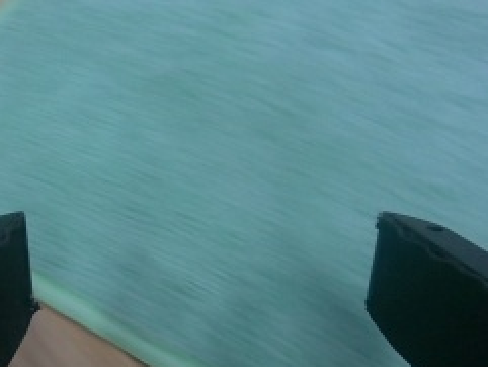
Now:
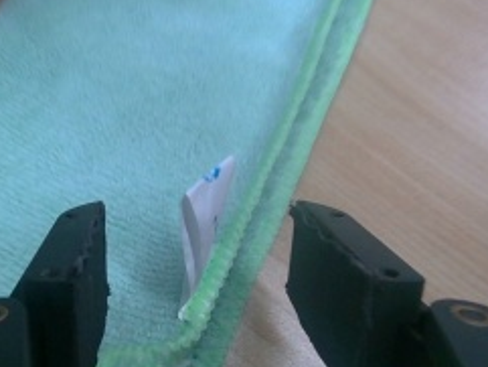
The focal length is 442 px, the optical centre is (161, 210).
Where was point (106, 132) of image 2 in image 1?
[375, 157]
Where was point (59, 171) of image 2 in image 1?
[329, 198]
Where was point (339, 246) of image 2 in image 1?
on the gripper
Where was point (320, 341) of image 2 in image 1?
on the gripper
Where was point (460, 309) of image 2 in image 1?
on the gripper
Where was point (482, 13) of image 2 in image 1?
out of view
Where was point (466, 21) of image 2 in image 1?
out of view
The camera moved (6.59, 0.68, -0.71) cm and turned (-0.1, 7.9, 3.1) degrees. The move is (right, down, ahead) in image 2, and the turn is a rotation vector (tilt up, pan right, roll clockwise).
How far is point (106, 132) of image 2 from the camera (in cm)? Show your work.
Match in image 1: (375, 157)
Lens distortion: small
With the camera's turn undone = (375, 157) rotated by (0.1, -7.9, -3.1) degrees = (301, 150)
Disparity in x = 301 - 106 = 195 px
Pixels from centre = 301 - 161 = 140 px
Depth = (focal length * move right - pixels from centre * move ahead) / disparity = (442 * 6.59 - 140 * (-0.71)) / 195 = (2912.78 - (-99.4)) / 195 = 3012.18 / 195 = 15.4 cm
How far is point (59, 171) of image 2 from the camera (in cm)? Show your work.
Match in image 1: (329, 198)
Lens distortion: small
With the camera's turn undone = (329, 198) rotated by (0.1, -7.9, -3.1) degrees = (261, 191)
Disparity in x = 261 - 59 = 202 px
Pixels from centre = 261 - 161 = 100 px
Depth = (focal length * move right - pixels from centre * move ahead) / disparity = (442 * 6.59 - 100 * (-0.71)) / 202 = (2912.78 - (-71)) / 202 = 2983.78 / 202 = 14.8 cm
